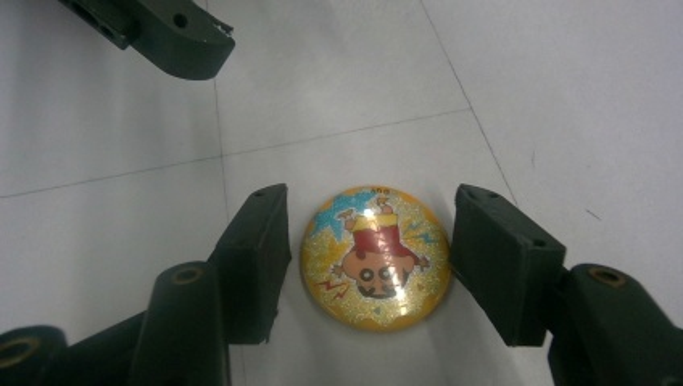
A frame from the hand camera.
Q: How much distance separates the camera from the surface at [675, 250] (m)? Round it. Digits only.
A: 0.11
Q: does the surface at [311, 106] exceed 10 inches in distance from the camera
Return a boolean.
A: false
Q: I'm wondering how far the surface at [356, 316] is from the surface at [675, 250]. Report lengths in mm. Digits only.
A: 100
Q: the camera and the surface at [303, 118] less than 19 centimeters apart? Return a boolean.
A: true
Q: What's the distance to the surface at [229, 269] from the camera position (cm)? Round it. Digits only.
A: 7
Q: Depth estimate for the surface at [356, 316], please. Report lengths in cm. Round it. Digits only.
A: 9
